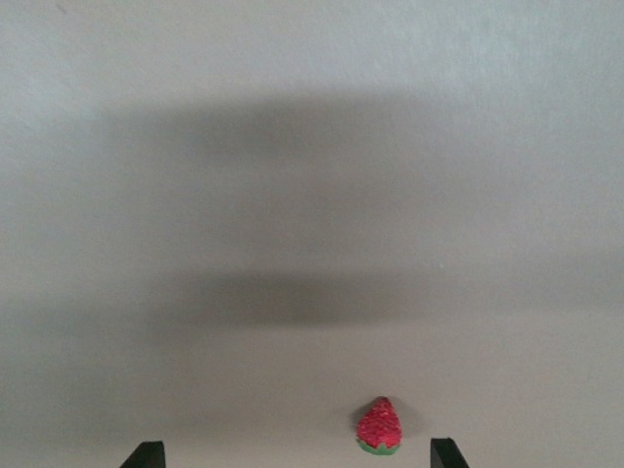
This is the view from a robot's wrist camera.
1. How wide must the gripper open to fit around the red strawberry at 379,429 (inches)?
1.1 inches
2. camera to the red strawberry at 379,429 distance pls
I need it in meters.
0.300 meters
